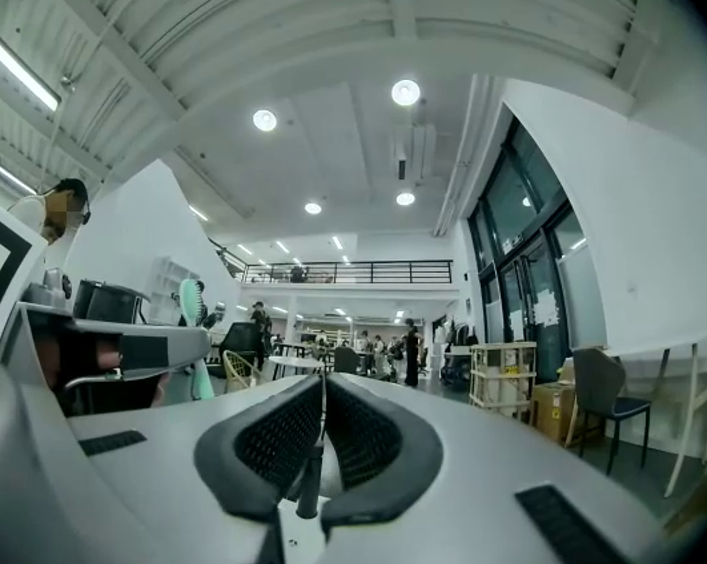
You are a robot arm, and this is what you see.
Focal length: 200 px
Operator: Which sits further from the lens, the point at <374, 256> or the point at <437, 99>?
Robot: point at <374, 256>
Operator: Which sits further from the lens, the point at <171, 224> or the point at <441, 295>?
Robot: point at <441, 295>
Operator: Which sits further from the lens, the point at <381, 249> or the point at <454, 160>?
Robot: point at <381, 249>
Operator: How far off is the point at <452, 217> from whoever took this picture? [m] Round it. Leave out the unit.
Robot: 5.7
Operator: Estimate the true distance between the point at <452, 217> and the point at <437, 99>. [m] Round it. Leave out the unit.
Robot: 3.4
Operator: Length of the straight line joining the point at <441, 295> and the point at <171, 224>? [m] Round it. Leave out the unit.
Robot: 6.8
